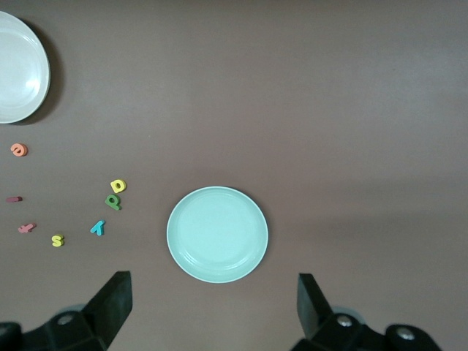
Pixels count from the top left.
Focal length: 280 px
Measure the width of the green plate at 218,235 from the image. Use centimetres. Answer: 20.1 cm
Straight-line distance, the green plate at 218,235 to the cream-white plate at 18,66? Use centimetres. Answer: 50.2 cm
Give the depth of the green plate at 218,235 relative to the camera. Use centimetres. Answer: 57.2 cm
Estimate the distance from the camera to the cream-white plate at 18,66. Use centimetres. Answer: 53.5 cm
